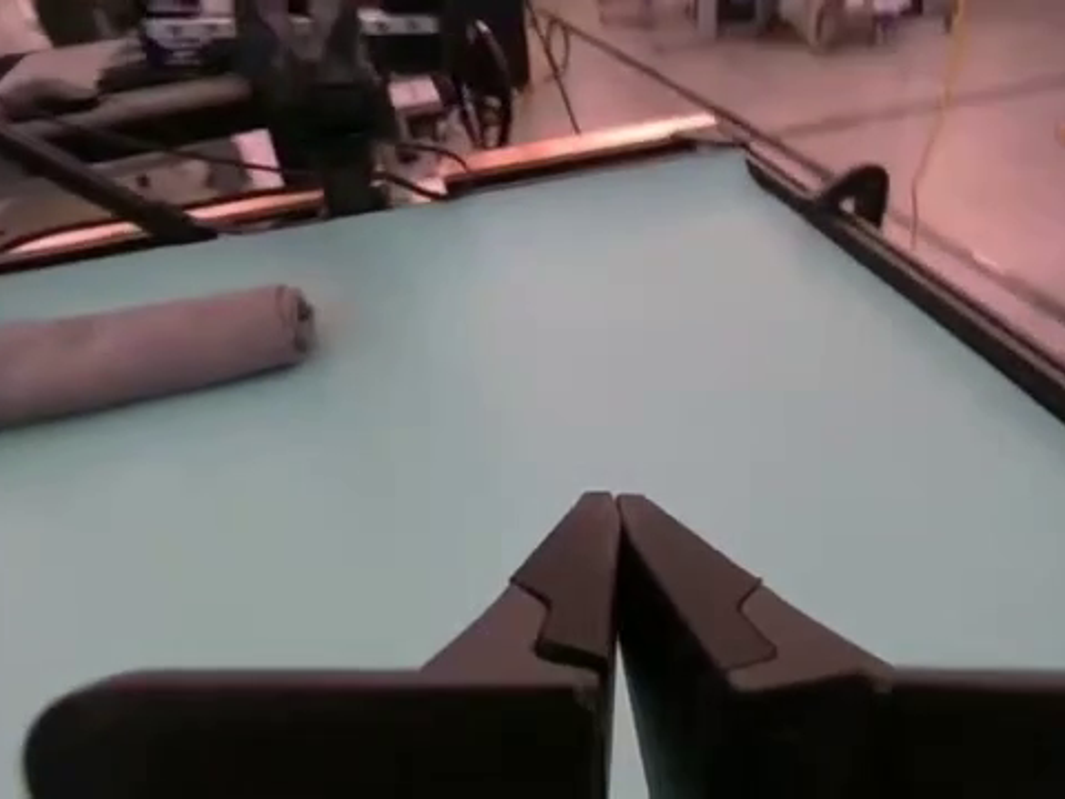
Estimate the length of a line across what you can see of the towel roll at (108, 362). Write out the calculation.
True span ≈ 7.0 cm
Opposite edges: (99, 314), (117, 406)
Span in the image = √((117 − 99)² + (406 − 314)²) = 94 px
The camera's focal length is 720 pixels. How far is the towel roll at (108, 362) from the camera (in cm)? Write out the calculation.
Distance from the camera = focal length × true span / span in the image = 720 × 7.0 / 94 = 53.6 cm
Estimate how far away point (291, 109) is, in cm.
59.0
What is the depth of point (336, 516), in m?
0.394
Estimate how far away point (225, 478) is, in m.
0.432
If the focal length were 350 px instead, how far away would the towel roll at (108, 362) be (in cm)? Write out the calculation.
Distance from the camera = focal length × true span / span in the image = 350 × 7.0 / 94 = 26.1 cm
